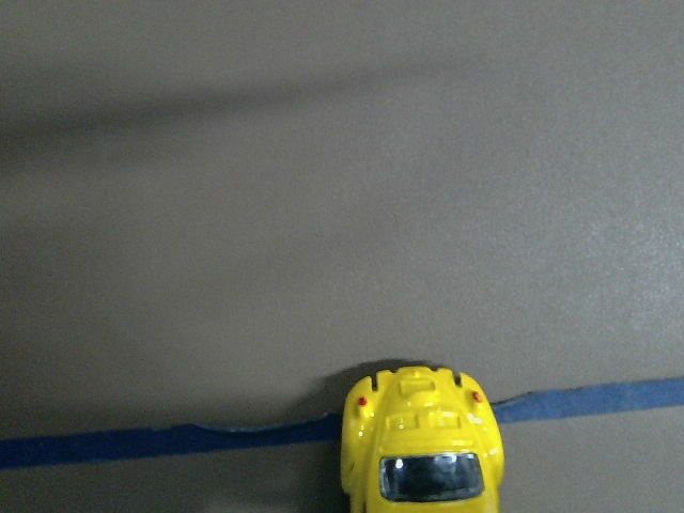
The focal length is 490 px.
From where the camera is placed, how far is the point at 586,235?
15.6 cm

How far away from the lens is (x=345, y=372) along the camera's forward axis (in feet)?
0.52

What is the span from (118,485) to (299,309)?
0.08 m

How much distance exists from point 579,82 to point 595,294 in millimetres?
66

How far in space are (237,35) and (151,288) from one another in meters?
0.08

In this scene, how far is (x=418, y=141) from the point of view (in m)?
0.15

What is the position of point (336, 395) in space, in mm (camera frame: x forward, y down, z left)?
(160, 46, 2)

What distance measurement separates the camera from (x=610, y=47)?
0.496ft

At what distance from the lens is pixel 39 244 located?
15.5 cm

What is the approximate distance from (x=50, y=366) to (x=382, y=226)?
0.377 ft

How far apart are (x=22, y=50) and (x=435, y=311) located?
15.0 cm

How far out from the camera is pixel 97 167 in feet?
0.50

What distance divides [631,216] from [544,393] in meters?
0.06

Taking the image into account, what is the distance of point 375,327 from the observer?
15.8 cm

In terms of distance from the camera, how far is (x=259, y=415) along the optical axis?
0.16 m

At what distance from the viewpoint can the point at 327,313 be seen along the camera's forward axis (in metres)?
0.16

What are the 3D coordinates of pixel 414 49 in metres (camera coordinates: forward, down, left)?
(0.151, -0.063, -0.022)

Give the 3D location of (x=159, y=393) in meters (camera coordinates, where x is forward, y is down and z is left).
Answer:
(0.159, 0.045, 0.059)
